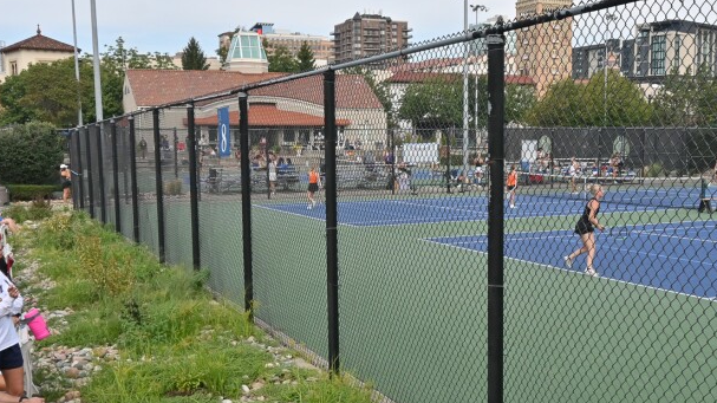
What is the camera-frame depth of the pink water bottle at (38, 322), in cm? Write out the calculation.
Edge pixels: (30, 309), (45, 339)
Real size across the view ≈ 30.3 cm
Size in the image = sqrt((45 - 30)^2 + (339 - 309)^2) = 34 px
Focal length ≈ 790 px
Distance = focal length * real size / size in the image = 790 * 30.3 / 34 = 704.0 cm
